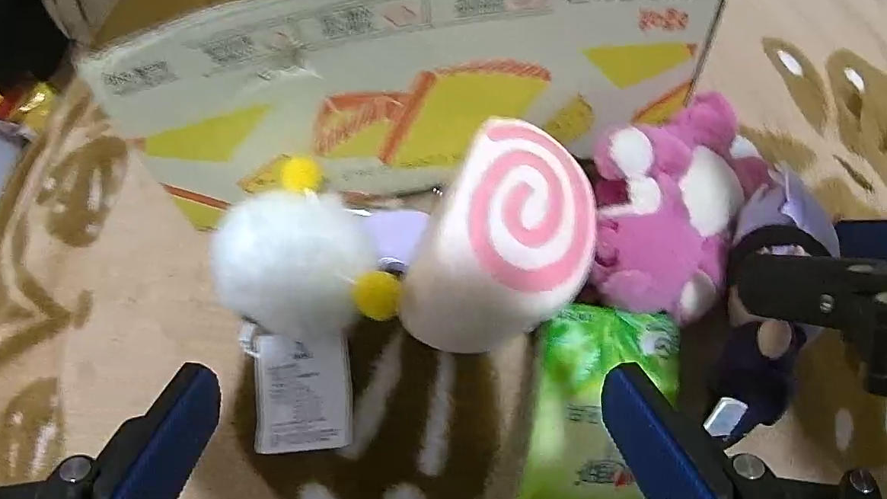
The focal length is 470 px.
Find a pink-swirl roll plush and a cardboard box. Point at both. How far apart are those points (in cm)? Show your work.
Pink-swirl roll plush: pixel (504, 254), depth ≈ 14.0 cm
Cardboard box: pixel (568, 13), depth ≈ 14.2 cm
Offset in the image plane ≈ 8.6 cm
Depth offset = 14.2 - 14.0 = 0.2 cm
Straight-line distance = √(offset in the image plane² + depth offset²) = √(8.6² + 0.2²) = 8.6 cm
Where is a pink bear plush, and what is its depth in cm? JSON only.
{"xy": [674, 185], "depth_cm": 15.7}
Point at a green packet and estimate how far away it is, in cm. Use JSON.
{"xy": [576, 467], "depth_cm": 13.3}
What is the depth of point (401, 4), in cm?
13.2
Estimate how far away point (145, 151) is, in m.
0.166
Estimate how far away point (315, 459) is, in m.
0.168
